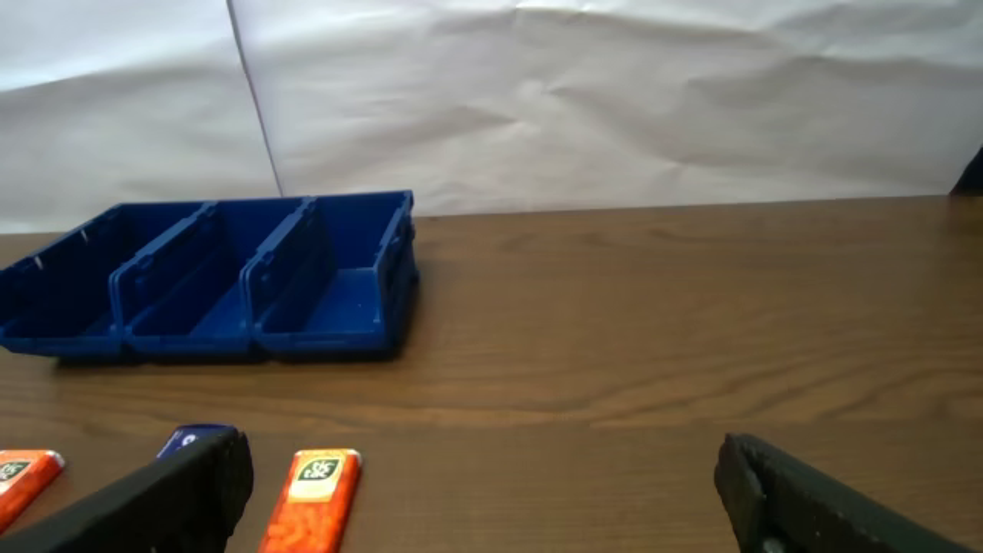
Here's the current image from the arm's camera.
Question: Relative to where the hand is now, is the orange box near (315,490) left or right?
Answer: Left.

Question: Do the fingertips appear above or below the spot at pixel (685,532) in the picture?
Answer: Above.

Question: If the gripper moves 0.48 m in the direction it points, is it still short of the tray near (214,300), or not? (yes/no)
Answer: No.

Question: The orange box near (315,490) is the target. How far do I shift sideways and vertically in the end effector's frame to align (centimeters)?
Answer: 9.5 cm left and 15.2 cm down.

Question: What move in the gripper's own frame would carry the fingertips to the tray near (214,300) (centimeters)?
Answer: 26.1 cm left, 16.2 cm down and 32.2 cm forward.

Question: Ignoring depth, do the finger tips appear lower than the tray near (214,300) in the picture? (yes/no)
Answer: Yes.

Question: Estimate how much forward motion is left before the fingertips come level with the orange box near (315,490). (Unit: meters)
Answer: 0.108 m.

